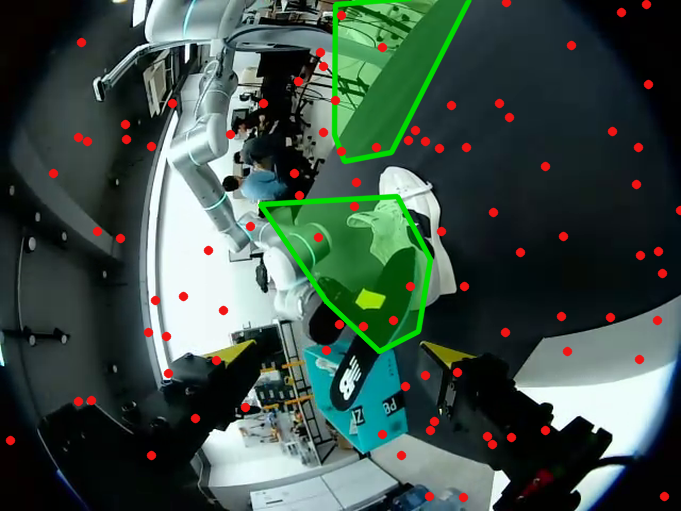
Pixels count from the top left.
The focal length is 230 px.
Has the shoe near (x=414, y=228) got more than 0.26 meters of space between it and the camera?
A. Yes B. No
A
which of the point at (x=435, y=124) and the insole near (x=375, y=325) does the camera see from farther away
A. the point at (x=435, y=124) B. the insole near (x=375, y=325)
A
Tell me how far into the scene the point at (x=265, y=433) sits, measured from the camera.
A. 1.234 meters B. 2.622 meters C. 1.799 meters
B
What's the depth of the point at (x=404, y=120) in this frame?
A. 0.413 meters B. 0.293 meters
A
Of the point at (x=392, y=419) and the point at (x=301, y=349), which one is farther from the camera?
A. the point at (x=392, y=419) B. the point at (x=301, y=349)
B
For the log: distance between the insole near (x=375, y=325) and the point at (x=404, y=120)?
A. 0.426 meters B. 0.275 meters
A
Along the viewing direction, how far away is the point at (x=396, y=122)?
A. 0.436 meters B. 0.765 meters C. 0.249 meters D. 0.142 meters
A
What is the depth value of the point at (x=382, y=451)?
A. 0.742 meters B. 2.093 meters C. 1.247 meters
B
